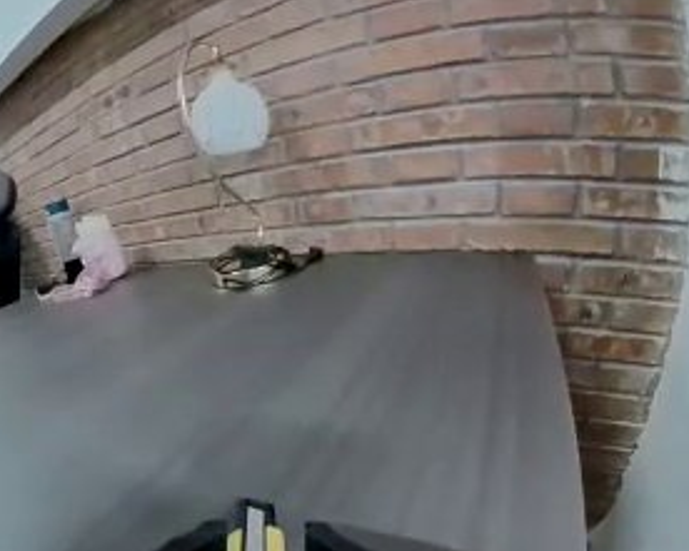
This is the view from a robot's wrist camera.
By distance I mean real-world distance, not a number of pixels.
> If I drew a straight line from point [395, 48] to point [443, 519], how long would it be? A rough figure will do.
639mm
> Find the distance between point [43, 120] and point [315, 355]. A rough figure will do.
1178mm
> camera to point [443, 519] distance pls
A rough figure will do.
160mm
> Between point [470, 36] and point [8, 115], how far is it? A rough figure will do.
1385mm
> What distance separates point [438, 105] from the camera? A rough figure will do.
591mm
